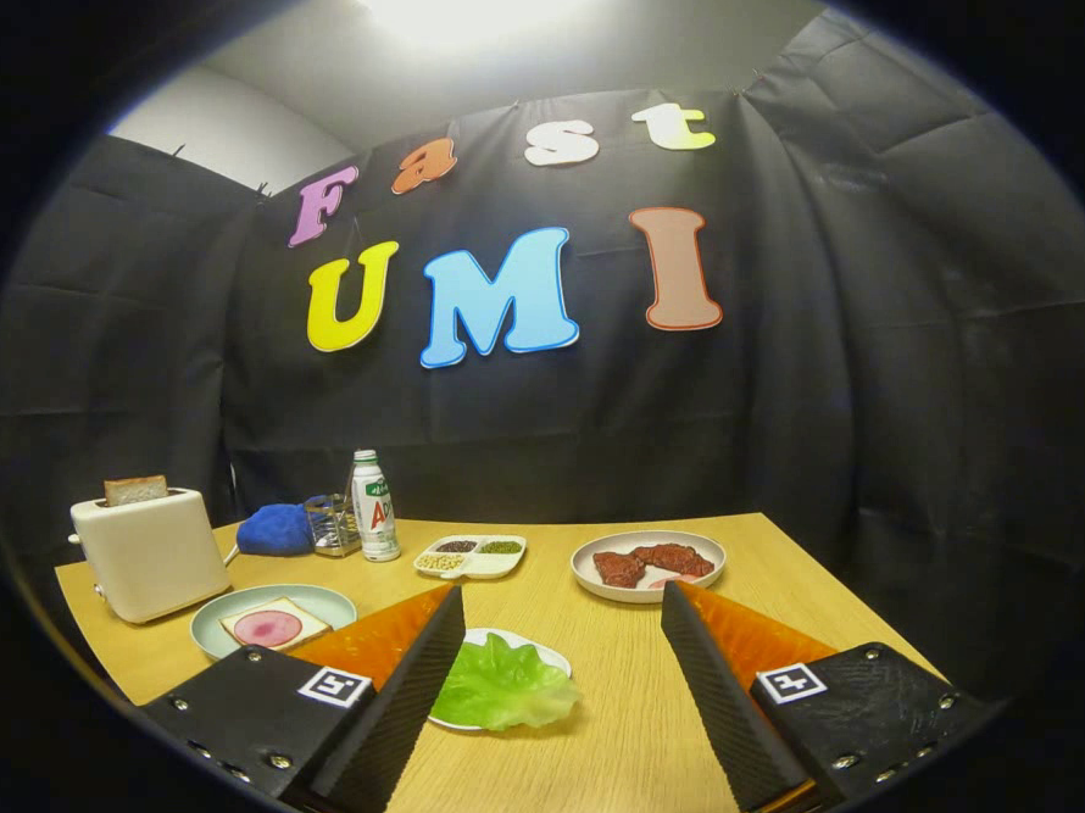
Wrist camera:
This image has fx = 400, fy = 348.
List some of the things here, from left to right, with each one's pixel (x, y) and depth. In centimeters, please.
- blue cloth: [273, 529]; 55.0 cm
- toast slice: [279, 624]; 28.3 cm
- white bottle: [371, 496]; 57.0 cm
- white divided dish: [476, 564]; 53.8 cm
- white plate: [582, 563]; 51.6 cm
- brown meat piece: [615, 569]; 47.3 cm
- brown meat piece: [679, 558]; 47.9 cm

